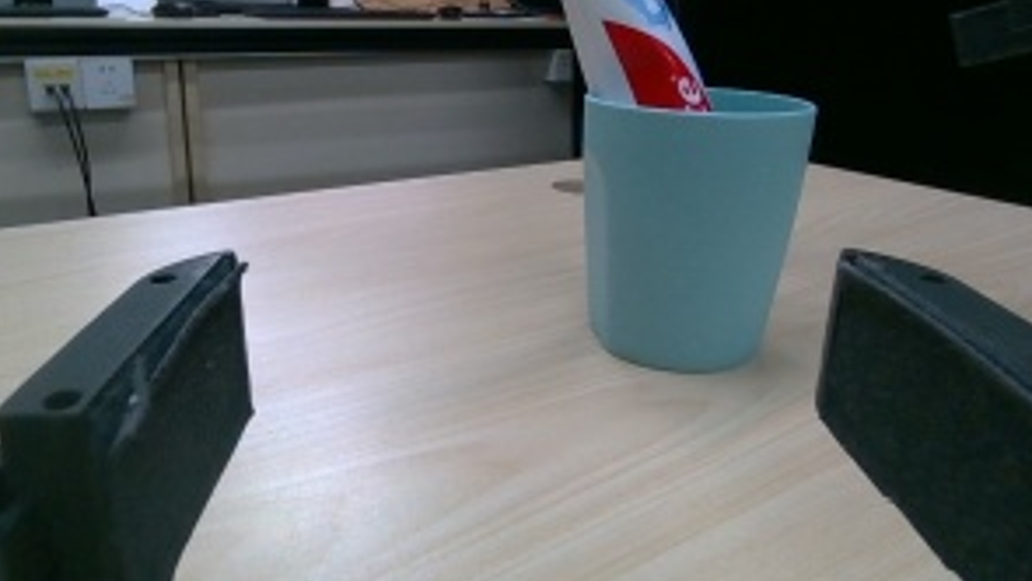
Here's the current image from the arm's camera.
* **the teal cup near (690,176) grasp width:** 8 cm.
